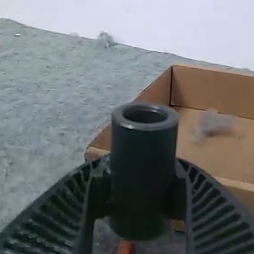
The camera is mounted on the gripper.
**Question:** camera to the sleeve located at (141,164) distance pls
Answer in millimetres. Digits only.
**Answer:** 106

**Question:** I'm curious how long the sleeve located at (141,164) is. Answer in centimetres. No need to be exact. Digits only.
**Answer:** 4

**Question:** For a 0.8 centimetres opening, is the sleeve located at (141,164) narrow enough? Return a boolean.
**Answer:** false

